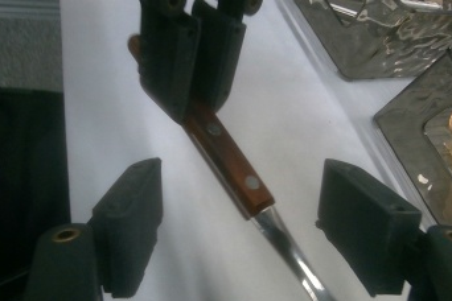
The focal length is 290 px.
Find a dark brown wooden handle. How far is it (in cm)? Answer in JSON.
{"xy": [243, 184], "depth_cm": 10.7}
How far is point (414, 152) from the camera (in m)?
0.223
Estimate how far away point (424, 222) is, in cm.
21.5
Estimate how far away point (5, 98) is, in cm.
25.8
